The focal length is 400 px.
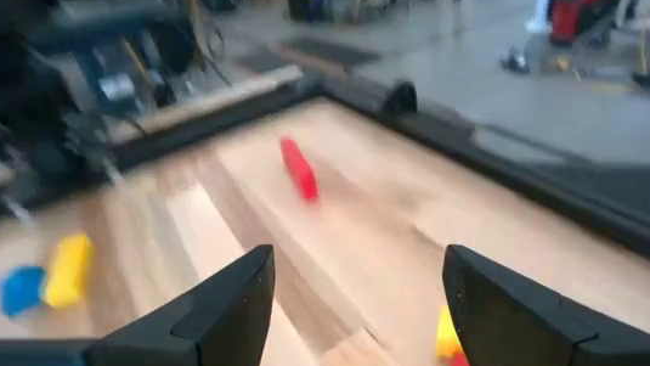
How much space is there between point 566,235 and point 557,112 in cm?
234.3

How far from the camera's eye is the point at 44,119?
17.53 inches

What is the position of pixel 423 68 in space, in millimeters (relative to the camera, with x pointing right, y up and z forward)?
(791, 917, 3226)

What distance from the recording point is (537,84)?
104.04 inches

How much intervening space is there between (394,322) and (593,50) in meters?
3.520

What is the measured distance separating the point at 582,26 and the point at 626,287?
353.0 centimetres

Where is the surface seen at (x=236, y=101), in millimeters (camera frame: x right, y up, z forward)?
(-140, 128, 631)

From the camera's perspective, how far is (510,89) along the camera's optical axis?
2655 millimetres

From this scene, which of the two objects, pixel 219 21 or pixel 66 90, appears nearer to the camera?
pixel 66 90

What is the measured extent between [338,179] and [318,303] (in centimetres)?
16.5

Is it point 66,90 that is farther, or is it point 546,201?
point 66,90

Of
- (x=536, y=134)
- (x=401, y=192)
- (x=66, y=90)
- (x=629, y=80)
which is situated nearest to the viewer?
(x=401, y=192)

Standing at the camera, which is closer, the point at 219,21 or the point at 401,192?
the point at 401,192

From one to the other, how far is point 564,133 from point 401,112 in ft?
6.481

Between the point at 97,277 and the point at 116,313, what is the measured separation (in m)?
0.057

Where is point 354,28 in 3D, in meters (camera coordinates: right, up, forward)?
(0.337, 1.789, 4.668)

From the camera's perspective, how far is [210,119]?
58.2cm

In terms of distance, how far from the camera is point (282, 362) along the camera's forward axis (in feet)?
0.820

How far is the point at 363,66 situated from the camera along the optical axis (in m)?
3.496

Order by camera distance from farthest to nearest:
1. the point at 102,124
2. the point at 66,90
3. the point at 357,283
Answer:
the point at 102,124 > the point at 66,90 > the point at 357,283

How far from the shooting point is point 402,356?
24.0 cm

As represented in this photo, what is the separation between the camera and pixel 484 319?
8.4cm

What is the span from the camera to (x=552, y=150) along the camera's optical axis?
77.73 inches
